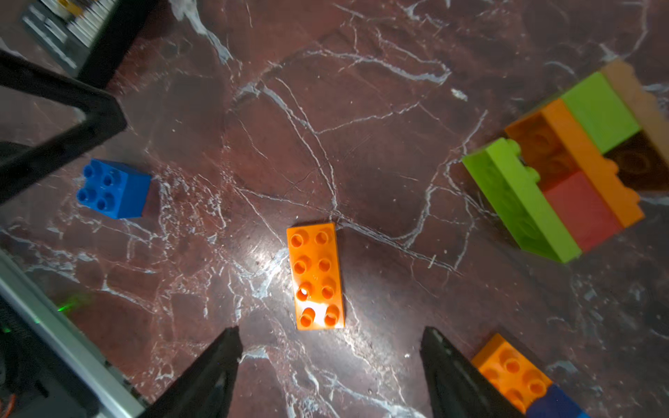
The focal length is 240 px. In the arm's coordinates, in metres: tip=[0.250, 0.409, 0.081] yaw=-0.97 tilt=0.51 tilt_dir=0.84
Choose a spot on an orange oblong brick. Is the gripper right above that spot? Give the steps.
Orange oblong brick: pixel (558, 148)
Spot straight below the gripper: (341, 293)
Offset right in the picture ≈ 0.108 m
Offset up in the picture ≈ 0.078 m
Picture right, in the arm's axes = (cos(yaw), sin(yaw)) = (cos(-0.97), sin(-0.97)) = (0.565, -0.825)
Picture up, in the arm's axes = (-sin(yaw), cos(yaw)) = (0.825, 0.565)
Move = offset right * picture right + offset up * picture up = 0.108 * (0.565, -0.825) + 0.078 * (0.825, 0.565) = (0.125, -0.045) m
Target = tip + move = (0.250, 0.409) + (0.125, -0.045) = (0.375, 0.364) m
Distance to move = sqrt(0.125^2 + (-0.045)^2) = 0.133 m
Lined up (within 0.02 m)? 0.133 >= 0.02, so no
